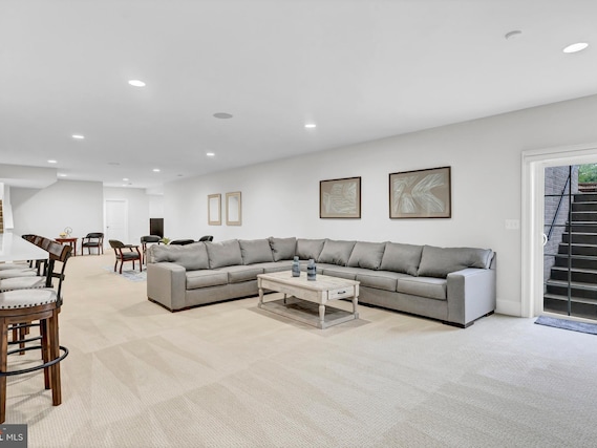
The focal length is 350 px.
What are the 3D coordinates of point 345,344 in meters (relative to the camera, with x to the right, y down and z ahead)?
(0.45, 1.15, 3.32)

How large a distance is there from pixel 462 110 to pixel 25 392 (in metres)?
4.96

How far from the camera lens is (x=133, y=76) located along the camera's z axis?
3.08 meters

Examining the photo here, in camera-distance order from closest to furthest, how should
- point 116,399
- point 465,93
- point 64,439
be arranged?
1. point 64,439
2. point 116,399
3. point 465,93

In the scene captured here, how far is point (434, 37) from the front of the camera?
2498mm

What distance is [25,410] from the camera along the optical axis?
2154 mm

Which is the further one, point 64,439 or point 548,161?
point 548,161

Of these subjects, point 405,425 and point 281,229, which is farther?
point 281,229

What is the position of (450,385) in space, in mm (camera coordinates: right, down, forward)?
(1095, 1166, 2532)

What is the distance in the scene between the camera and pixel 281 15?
218 cm

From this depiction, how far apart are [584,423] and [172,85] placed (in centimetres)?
403

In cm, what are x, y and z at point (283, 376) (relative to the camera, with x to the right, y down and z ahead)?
(-11, 117, 266)

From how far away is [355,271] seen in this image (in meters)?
5.06

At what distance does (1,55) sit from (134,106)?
4.37 ft

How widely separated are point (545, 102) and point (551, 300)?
236 cm

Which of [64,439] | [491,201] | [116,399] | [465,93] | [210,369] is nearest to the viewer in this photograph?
[64,439]

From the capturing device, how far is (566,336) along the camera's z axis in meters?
3.58

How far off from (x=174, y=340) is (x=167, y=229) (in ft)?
29.6

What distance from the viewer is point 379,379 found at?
8.57ft

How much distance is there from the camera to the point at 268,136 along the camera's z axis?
5.46 m

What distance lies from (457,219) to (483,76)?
82.3 inches

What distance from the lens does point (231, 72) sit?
3.06m
